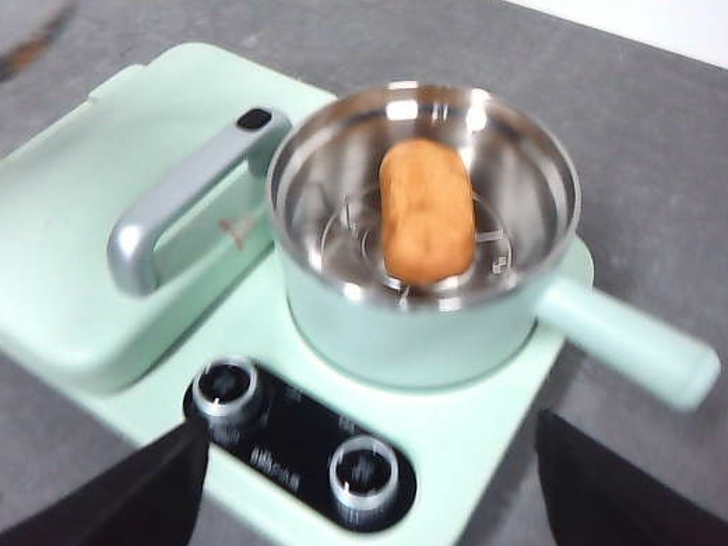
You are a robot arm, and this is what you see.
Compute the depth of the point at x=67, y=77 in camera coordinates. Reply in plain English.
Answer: From where the picture was taken, the point at x=67, y=77 is about 0.61 m away.
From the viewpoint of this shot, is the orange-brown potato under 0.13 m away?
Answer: no
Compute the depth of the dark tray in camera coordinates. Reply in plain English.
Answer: No dark tray in view, so I can't say.
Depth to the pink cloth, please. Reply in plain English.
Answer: The camera can't see the pink cloth from here.
